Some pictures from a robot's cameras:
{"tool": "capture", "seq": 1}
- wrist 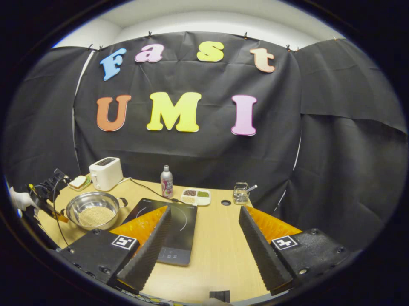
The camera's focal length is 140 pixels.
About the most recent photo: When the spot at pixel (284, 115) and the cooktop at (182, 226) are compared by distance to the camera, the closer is the cooktop at (182, 226).
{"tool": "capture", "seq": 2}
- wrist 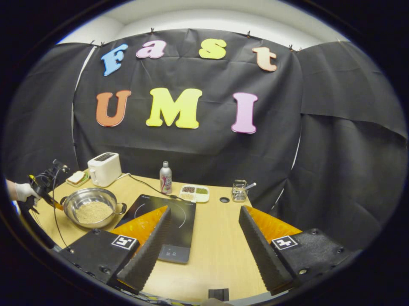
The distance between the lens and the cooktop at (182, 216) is 48.1 centimeters.
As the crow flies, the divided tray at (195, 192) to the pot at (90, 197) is 56.4 centimeters.
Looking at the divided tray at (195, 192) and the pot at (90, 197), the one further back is the divided tray.
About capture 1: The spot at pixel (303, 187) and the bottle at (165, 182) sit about 90.1 centimeters from each other.
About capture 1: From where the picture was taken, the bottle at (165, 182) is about 67.5 centimeters away.
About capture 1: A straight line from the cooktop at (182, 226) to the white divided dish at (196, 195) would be 28.9 centimeters long.
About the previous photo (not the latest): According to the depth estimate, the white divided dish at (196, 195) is 72.7 centimeters from the camera.
